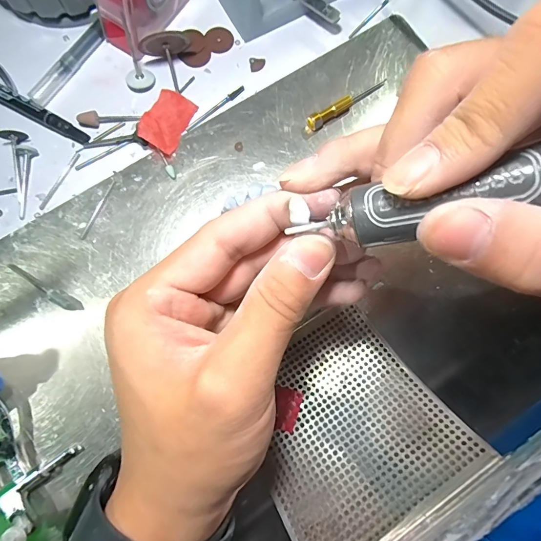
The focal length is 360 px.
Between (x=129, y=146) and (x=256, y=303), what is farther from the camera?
(x=129, y=146)

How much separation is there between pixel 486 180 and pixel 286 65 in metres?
0.205

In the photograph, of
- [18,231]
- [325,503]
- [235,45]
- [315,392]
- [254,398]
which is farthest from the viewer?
[235,45]

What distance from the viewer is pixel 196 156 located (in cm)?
24.2

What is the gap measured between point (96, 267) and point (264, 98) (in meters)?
0.160

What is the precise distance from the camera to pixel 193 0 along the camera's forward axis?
266mm

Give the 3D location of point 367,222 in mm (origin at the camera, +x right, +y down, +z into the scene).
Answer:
(30, -15, 111)

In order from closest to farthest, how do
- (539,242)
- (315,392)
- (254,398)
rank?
(539,242) → (254,398) → (315,392)

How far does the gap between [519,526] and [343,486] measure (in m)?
0.135

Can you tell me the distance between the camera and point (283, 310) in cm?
12.7

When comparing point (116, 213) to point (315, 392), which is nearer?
point (315, 392)

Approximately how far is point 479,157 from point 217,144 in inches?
7.29

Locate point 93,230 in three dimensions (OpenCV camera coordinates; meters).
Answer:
(-0.114, -0.026, 0.233)

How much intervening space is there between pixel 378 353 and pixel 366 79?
0.189 meters

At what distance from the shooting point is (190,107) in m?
0.247

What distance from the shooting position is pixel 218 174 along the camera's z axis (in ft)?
0.791

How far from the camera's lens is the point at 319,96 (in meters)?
0.252

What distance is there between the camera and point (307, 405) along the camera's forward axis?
204 mm

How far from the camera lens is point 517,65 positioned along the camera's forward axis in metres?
0.082

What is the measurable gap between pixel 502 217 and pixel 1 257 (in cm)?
26.6

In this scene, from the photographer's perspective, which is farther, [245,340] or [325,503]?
[325,503]

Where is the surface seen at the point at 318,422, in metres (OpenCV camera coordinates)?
(0.026, 0.083, 0.199)

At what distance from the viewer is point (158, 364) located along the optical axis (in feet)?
0.410
